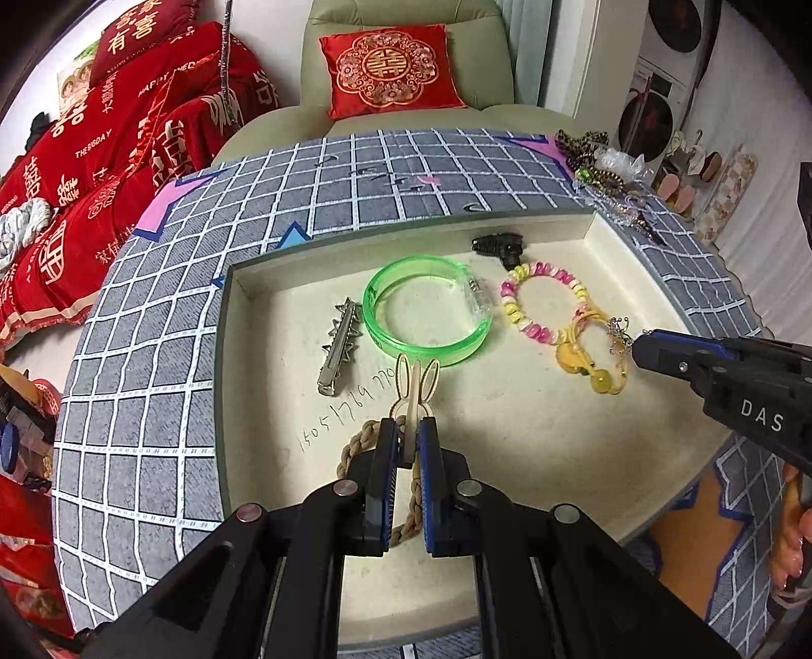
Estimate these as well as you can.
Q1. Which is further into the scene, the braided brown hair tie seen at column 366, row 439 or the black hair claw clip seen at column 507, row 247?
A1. The black hair claw clip

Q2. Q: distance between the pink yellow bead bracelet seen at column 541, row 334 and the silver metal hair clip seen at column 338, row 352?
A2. About 4.7 inches

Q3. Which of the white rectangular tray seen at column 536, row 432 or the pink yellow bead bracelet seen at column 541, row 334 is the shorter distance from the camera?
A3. The white rectangular tray

